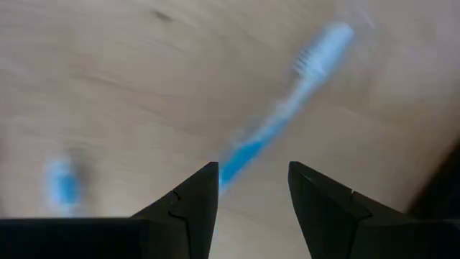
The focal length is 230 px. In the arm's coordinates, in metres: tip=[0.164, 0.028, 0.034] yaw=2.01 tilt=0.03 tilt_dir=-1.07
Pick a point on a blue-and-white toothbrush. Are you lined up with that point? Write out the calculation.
Blue-and-white toothbrush: at (277, 122)
Going straight down, the gripper lands at: (249, 136)
Gap right in the picture ≈ 0.018 m
Gap up in the picture ≈ 0.009 m
Picture right, in the arm's axes = (cos(yaw), sin(yaw)) = (cos(2.01), sin(2.01)) = (-0.425, 0.905)
Picture up, in the arm's axes = (-sin(yaw), cos(yaw)) = (-0.905, -0.425)
Move = gap right × picture right + gap up × picture up = 0.018 × (-0.425, 0.905) + 0.009 × (-0.905, -0.425) = (-0.016, 0.012) m
Target = tip + move = (0.164, 0.028) + (-0.016, 0.012) = (0.148, 0.040) m
Distance to move = √((-0.016)² + 0.012²) = 0.02000 m
Lined up (within 0.02 m)? 0.02000 ≥ 0.02, so no
